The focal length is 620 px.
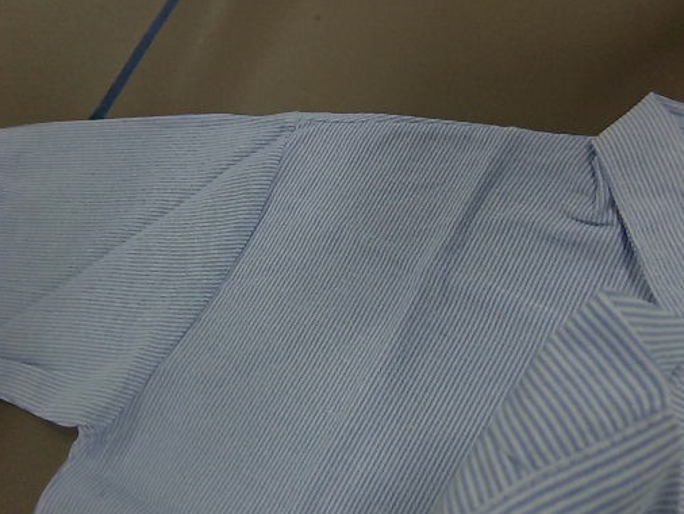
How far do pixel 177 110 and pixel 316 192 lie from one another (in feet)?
0.414

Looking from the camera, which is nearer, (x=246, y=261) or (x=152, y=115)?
(x=246, y=261)

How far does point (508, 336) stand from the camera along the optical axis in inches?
12.20

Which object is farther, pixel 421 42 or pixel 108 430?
pixel 421 42

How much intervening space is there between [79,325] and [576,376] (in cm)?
31.5

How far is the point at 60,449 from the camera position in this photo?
362mm

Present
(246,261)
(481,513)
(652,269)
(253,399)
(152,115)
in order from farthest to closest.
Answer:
(152,115) > (246,261) > (253,399) > (652,269) > (481,513)

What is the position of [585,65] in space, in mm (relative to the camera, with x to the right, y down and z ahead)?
(140, -109, 356)

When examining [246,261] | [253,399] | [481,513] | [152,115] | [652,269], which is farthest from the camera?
[152,115]

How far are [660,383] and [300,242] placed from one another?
0.234 meters

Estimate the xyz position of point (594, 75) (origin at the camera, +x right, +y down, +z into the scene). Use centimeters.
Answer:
(14.3, -10.3, 35.2)

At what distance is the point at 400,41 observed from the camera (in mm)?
399

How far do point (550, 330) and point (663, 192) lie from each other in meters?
0.092

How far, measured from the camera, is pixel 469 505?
0.492 feet

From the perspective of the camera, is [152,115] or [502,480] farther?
[152,115]

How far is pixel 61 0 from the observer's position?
1.653 ft

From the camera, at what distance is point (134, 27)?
18.49 inches

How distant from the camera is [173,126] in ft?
1.392

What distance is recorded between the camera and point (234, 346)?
0.352 meters

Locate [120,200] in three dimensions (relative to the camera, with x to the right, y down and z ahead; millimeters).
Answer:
(-144, -36, 415)

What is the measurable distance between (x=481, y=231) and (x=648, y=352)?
0.174 m

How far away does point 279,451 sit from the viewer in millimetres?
321

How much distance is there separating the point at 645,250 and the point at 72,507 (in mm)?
329
